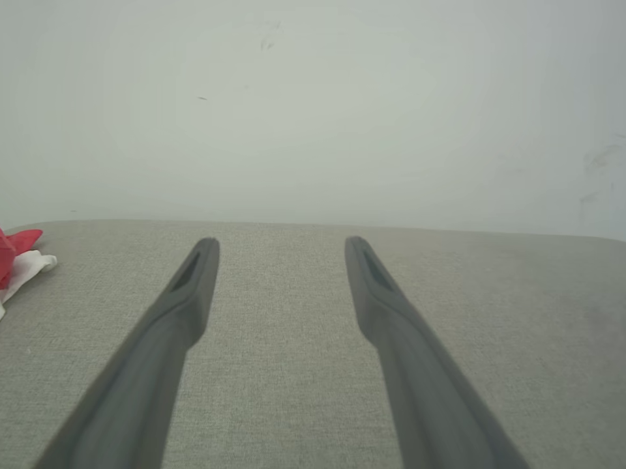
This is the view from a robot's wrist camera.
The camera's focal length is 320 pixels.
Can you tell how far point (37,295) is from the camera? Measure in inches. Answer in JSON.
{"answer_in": 11.4}
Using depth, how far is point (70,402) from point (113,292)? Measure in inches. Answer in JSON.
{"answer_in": 4.6}
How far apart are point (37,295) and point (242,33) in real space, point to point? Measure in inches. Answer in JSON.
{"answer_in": 18.6}
